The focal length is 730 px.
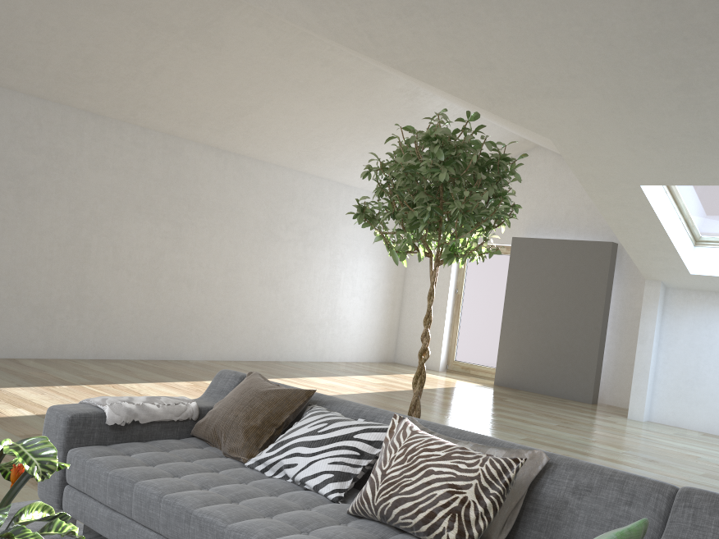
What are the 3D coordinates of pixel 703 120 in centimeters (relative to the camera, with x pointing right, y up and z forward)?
(272, 118, 563)

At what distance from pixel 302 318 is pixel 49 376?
436 cm

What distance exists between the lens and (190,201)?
9504mm

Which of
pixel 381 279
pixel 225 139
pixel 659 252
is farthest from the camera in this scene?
pixel 381 279

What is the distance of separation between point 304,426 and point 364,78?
6.38m

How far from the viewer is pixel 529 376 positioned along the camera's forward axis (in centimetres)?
1036

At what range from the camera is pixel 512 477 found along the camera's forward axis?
2.15 metres

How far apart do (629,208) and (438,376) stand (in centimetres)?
460

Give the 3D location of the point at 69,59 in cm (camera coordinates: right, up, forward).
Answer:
(-282, 204, 757)

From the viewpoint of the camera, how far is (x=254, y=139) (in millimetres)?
9634

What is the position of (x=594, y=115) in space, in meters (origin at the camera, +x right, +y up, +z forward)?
(2.00, 1.31, 6.15)

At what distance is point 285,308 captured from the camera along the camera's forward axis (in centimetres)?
1072

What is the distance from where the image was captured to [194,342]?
9.66 meters

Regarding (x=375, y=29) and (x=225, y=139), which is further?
(x=225, y=139)

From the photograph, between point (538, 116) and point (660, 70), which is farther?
point (538, 116)

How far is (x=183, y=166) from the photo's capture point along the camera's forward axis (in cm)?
940

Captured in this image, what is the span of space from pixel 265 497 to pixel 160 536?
37cm

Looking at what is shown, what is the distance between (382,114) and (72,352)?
468 cm

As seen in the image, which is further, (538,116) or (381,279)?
(381,279)

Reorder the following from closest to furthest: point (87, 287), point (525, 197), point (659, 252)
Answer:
point (659, 252), point (87, 287), point (525, 197)

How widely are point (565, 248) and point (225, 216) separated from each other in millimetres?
4707

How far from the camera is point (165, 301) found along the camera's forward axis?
932 centimetres

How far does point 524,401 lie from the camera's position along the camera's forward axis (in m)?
9.15
